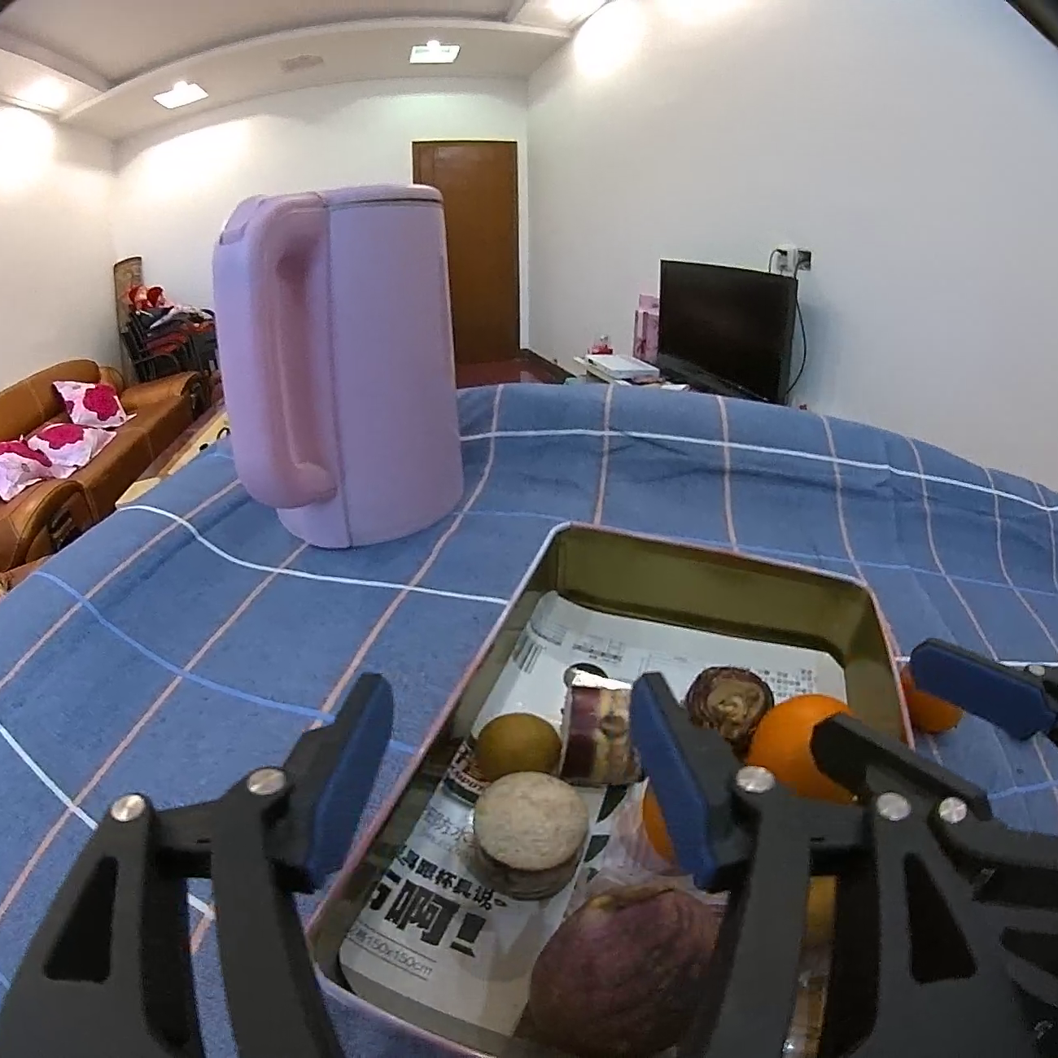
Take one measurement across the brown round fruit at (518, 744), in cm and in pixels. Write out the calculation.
Physical size ≈ 2.7 cm
Endpoints: (475, 751), (560, 738)
Size in the image = √((560 - 475)² + (751 - 738)²) = 86 px
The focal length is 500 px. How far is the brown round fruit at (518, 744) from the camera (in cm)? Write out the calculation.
Distance from the camera = focal length × physical size / size in the image = 500 × 2.7 / 86 = 15.7 cm
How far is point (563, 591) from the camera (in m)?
0.242
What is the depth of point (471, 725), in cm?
16.8
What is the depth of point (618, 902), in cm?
8.8
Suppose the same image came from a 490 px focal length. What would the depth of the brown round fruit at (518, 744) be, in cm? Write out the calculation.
Distance from the camera = focal length × physical size / size in the image = 490 × 2.7 / 86 = 15.4 cm
